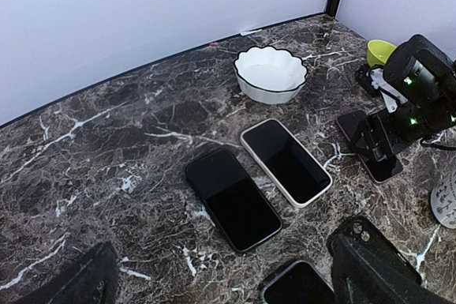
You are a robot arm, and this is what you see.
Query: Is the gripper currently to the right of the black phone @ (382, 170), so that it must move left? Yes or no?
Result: No
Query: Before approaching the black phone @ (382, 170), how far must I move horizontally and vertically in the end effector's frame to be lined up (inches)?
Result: 10.5 inches to the right, 6.0 inches down.
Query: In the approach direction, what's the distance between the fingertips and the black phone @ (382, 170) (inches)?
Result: Approx. 10.1 inches.
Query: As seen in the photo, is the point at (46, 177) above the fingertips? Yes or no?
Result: Yes.
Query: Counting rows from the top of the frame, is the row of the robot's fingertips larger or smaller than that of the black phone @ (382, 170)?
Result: Larger.
